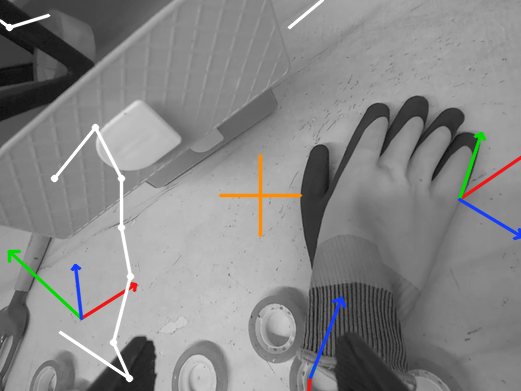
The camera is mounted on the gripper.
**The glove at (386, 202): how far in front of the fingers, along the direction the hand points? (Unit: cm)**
13.8

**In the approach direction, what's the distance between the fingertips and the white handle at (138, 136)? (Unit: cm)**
7.7

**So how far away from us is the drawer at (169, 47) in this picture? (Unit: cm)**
12.8

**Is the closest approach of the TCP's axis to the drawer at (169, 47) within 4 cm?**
No.

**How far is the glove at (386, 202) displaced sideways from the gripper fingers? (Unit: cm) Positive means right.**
+11.4

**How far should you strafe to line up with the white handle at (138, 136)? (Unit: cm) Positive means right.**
-5.3

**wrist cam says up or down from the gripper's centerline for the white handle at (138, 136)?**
up

